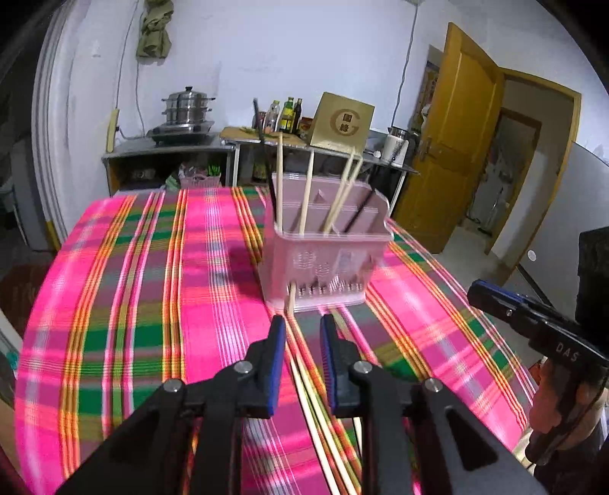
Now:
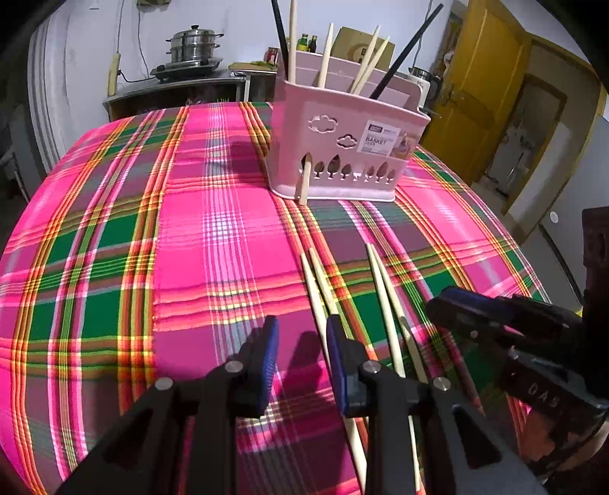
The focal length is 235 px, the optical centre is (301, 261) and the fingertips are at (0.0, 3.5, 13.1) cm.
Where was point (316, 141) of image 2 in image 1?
[299, 271]
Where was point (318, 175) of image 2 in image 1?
[301, 292]
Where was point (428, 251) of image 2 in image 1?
[389, 345]
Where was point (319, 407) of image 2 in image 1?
[307, 461]
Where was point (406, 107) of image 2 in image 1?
[373, 228]
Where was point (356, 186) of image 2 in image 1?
[332, 295]
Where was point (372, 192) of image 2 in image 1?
[345, 297]
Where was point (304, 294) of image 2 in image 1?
[294, 390]
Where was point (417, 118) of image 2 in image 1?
[381, 242]
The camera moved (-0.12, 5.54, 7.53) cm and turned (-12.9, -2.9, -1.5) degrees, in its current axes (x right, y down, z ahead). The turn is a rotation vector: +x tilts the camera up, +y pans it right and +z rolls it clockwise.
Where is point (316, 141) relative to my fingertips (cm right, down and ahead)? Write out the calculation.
In image 1: (299, 271)
Lens distortion: too large to triangulate
Depth by eye: about 18.0 cm
Right of the camera: about 1.3 cm
Down from the camera: about -10.2 cm
Offset = (right, down, depth) - fingertips = (1.3, -10.2, 18.0) - (0.0, 3.5, 13.1) = (1.3, -13.7, 4.9) cm
Between the fingers? no
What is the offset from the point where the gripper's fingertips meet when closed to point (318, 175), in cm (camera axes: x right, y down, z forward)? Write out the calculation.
In image 1: (301, 292)
Lens distortion: too large to triangulate
Depth by eye: about 21.2 cm
Right of the camera: about 1.6 cm
Down from the camera: about -8.2 cm
Offset = (right, down, depth) - fingertips = (1.6, -8.2, 21.2) - (0.0, 3.5, 13.1) = (1.6, -11.7, 8.1) cm
Between the fingers? no
